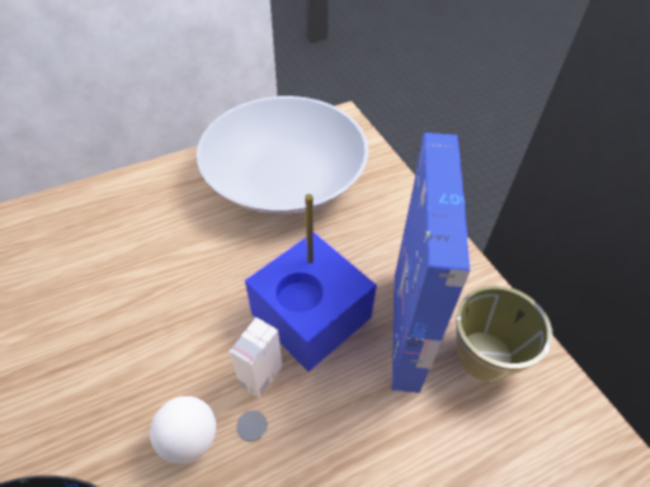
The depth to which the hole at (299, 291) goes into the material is 1.3 cm.
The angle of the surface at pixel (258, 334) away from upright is 90°.
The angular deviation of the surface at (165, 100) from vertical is 0°.
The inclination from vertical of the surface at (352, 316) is 0°.
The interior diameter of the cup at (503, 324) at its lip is 5.7 cm.
